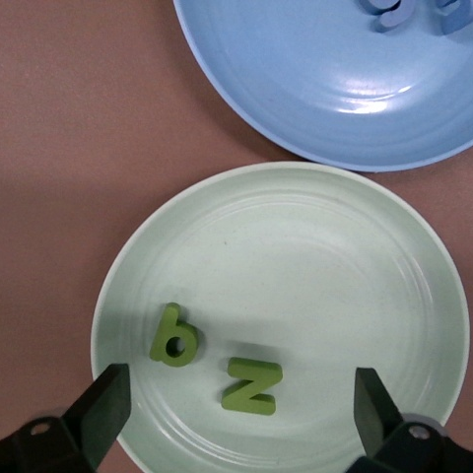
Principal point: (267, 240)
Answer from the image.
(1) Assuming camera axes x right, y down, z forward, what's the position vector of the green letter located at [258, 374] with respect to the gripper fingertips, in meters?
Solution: [0.006, 0.013, 0.049]
